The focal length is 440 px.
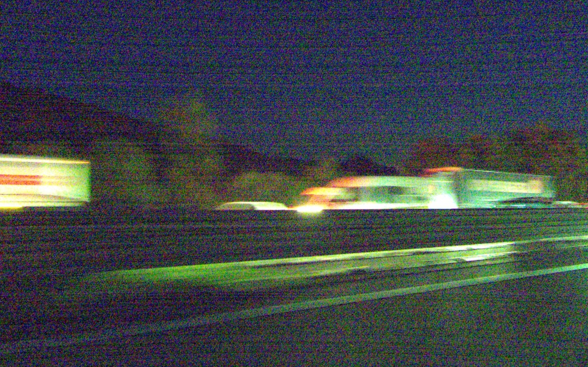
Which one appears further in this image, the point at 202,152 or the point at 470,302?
the point at 202,152

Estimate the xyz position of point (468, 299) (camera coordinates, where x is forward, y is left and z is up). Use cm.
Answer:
(628, -248, -160)

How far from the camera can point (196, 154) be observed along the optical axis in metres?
36.1

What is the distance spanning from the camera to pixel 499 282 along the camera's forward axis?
24.6 ft

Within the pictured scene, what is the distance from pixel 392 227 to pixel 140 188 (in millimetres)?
25114

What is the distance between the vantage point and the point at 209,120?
37000 mm

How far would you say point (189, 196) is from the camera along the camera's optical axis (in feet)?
105

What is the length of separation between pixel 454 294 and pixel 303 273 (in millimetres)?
2457

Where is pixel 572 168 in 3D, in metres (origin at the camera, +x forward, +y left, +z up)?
(60.76, -37.91, 1.97)

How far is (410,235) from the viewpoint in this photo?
8924 mm

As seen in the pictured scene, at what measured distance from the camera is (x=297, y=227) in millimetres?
7579

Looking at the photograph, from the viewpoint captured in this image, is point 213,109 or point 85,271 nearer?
point 85,271

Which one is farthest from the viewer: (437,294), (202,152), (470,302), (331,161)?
(331,161)

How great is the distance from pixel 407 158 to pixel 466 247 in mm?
37694

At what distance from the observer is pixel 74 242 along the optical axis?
18.5ft

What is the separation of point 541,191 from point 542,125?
20.5 m

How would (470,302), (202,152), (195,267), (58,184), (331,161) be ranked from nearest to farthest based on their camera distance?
(470,302) → (195,267) → (58,184) → (202,152) → (331,161)

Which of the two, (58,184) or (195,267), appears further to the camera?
(58,184)

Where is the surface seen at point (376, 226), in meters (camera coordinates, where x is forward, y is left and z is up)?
(8.51, -1.60, -0.79)

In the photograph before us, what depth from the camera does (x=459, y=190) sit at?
33708 mm

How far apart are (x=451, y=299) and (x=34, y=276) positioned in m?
5.49

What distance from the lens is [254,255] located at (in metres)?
6.99

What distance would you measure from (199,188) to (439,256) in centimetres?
2471
